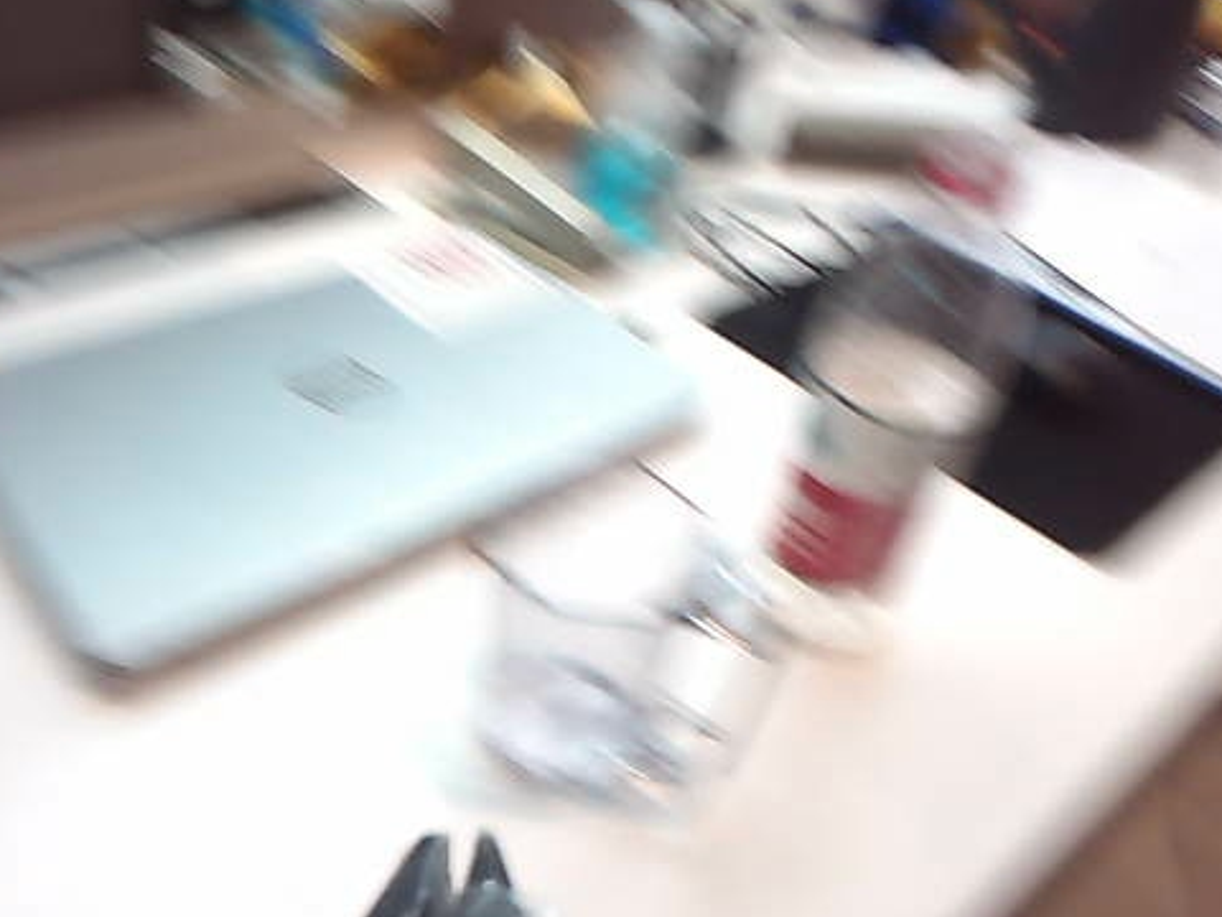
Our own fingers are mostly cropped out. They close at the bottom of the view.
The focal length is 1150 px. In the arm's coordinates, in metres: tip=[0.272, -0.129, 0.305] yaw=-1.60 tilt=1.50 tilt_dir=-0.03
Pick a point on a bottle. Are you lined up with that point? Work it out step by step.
Bottle: pixel (907, 357)
Where the gripper would land, going straight down: below the picture
Offset right in the picture ≈ 0.132 m
Offset up in the picture ≈ 0.304 m
Picture right, in the arm's axes = (cos(yaw), sin(yaw)) = (cos(-1.60), sin(-1.60)) = (-0.029, -1.000)
Picture up, in the arm's axes = (-sin(yaw), cos(yaw)) = (1.000, -0.029)
Move = offset right · picture right + offset up · picture up = 0.132 · (-0.029, -1.000) + 0.304 · (1.000, -0.029) = (0.300, -0.141) m
Goal = tip + move = (0.272, -0.129) + (0.300, -0.141) = (0.572, -0.270) m
Length of the move = √(0.300² + (-0.141)²) = 0.331 m
Lined up (within 0.02 m)? 0.331 ≥ 0.02, so no
